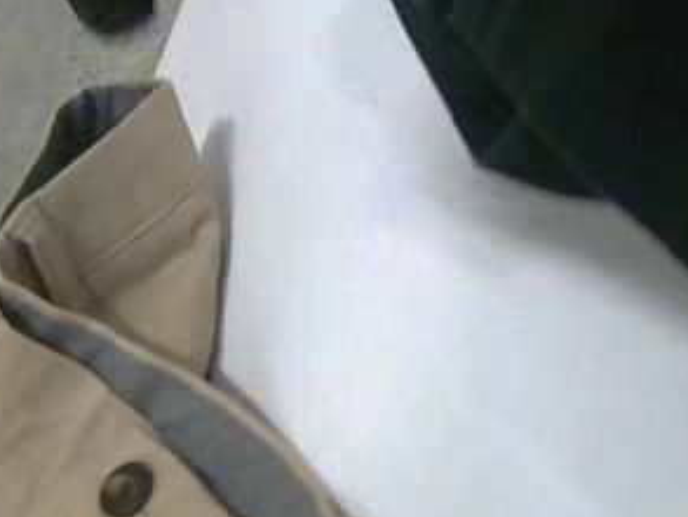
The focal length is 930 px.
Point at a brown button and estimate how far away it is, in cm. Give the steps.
Pixel: (127, 489)
Edge pixels: (105, 512), (148, 469)
Size in the image = sqrt((148 - 105)**2 + (512 - 469)**2) = 61 px
True size ~ 1.8 cm
Depth = focal length * true size / size in the image = 930 * 1.8 / 61 = 27.4 cm
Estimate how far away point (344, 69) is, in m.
0.344
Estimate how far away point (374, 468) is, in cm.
24.6
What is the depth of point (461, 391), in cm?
22.8
